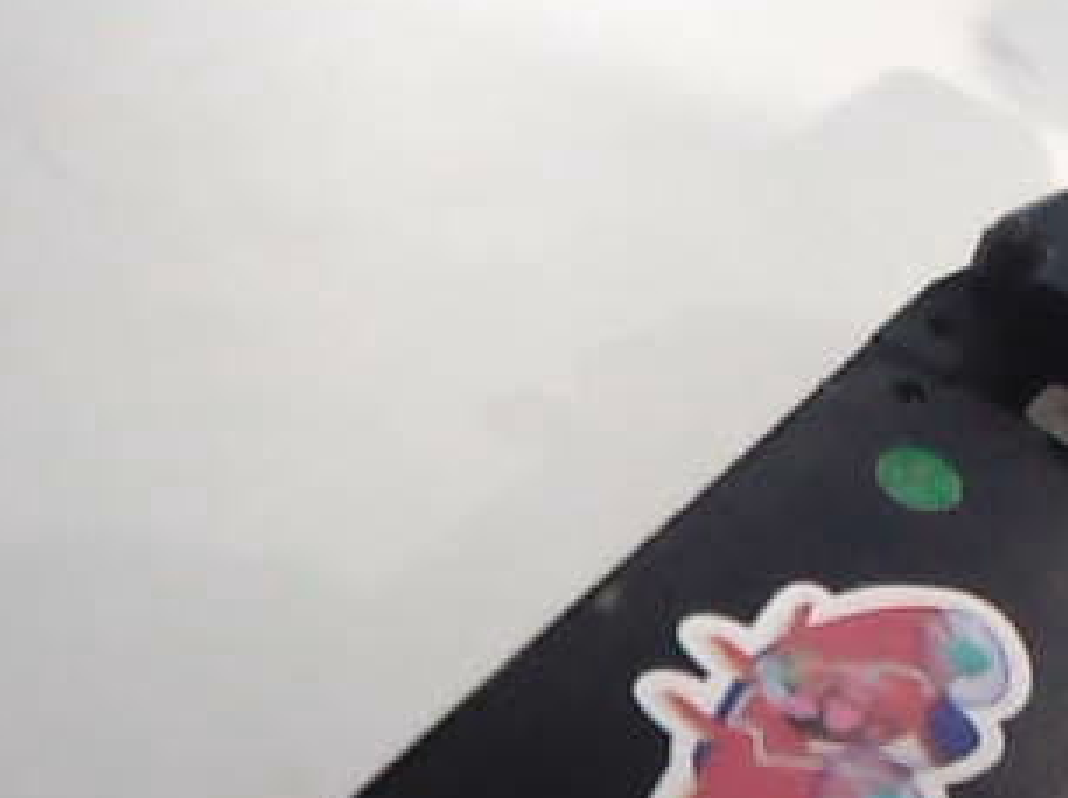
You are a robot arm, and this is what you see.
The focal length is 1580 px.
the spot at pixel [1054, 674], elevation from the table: 1 in
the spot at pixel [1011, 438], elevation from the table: 1 in
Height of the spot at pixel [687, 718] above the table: 1 in
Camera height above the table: 6 in
